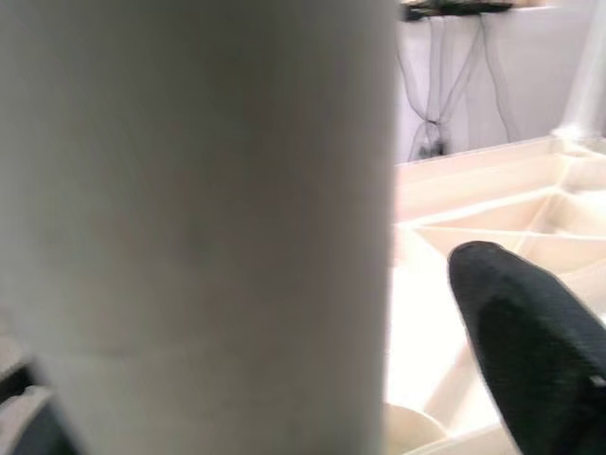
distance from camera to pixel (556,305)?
About 2.5 in.

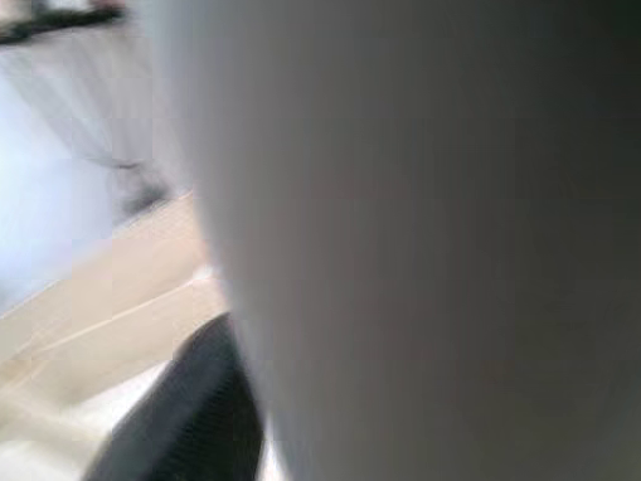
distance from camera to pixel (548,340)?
About 2.1 in.

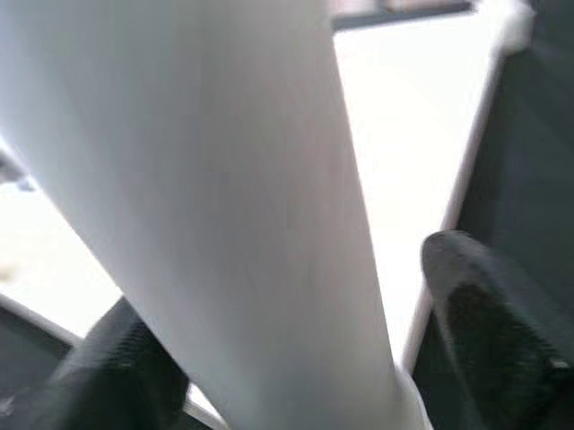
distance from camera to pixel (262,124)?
About 1.8 in.

